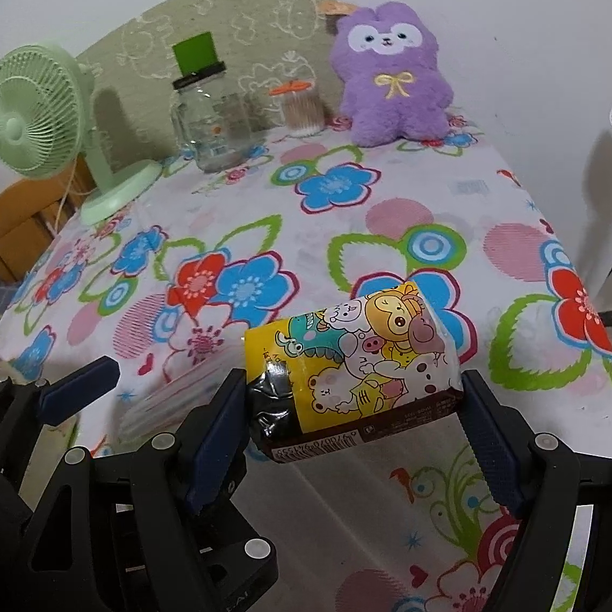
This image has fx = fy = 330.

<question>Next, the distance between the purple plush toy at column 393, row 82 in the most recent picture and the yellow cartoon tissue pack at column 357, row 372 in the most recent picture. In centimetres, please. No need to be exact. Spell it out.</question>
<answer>Thirty-four centimetres</answer>
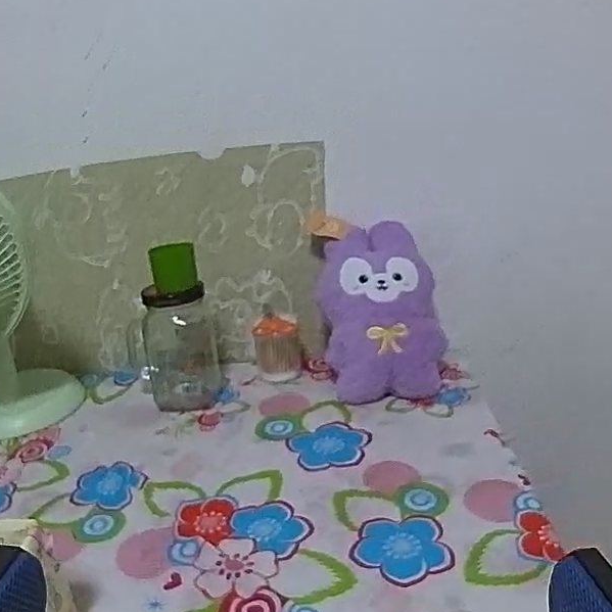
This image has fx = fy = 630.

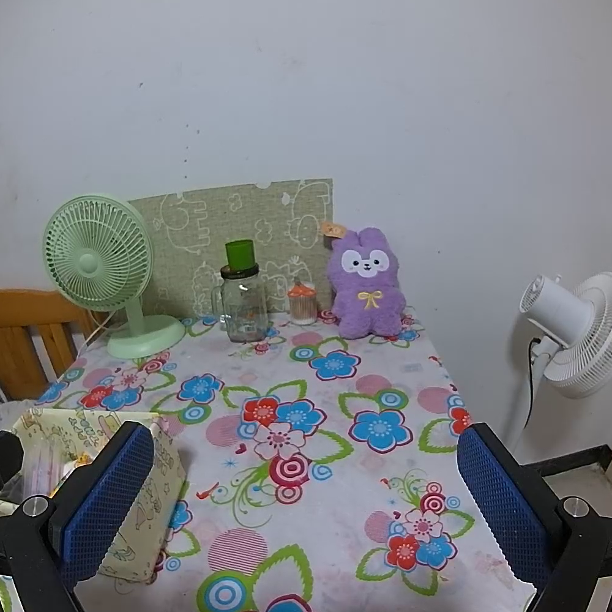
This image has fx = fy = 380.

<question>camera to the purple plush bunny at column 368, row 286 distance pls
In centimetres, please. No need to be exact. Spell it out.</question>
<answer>Sixty-eight centimetres</answer>
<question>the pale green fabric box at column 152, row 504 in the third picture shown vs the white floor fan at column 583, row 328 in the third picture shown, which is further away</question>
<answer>The white floor fan</answer>
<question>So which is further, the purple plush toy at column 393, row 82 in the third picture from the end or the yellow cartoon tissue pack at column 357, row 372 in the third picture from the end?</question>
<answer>The purple plush toy</answer>
